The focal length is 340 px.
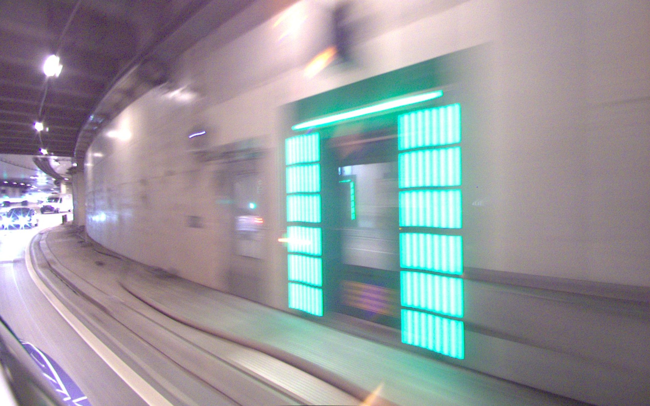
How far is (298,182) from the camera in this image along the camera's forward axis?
4203 mm

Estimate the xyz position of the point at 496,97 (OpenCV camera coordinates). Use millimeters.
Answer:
(1370, -786, 2628)

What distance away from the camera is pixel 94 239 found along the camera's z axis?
1419 cm

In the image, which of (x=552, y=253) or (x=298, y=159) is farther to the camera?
(x=298, y=159)

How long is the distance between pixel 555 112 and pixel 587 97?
0.63 feet

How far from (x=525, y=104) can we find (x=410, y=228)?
1533 millimetres

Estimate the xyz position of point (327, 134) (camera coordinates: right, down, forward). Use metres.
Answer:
(0.09, -0.75, 3.84)

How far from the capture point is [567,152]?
2.33 meters

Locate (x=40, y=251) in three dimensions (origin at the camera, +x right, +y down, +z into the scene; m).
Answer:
(-10.65, 1.82, 12.89)

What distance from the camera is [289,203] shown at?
4291 mm

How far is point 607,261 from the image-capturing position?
2.20 m

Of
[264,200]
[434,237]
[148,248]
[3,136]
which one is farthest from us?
[3,136]

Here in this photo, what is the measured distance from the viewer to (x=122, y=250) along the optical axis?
32.5 ft

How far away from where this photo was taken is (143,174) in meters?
8.16

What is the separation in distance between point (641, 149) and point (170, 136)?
7.00 m

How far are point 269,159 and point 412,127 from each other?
1971mm

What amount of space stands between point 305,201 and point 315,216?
27 cm

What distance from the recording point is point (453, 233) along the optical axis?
289 cm

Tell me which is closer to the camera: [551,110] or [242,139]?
[551,110]

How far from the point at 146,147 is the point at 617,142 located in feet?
27.5

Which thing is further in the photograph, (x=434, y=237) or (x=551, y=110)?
(x=434, y=237)

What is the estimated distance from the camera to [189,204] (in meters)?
6.28

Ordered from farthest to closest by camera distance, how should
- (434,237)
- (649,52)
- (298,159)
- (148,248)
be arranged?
1. (148,248)
2. (298,159)
3. (434,237)
4. (649,52)
